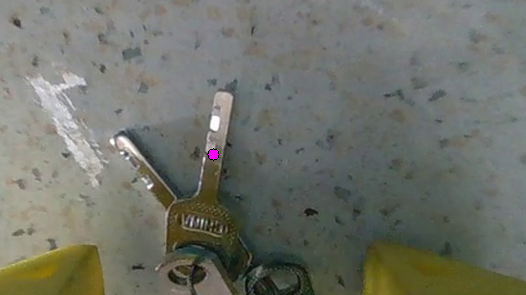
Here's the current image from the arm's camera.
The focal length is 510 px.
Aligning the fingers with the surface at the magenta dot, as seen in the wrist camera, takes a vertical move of 16 mm up.
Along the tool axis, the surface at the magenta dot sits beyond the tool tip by 13 mm.
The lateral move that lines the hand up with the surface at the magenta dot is 3 mm left.
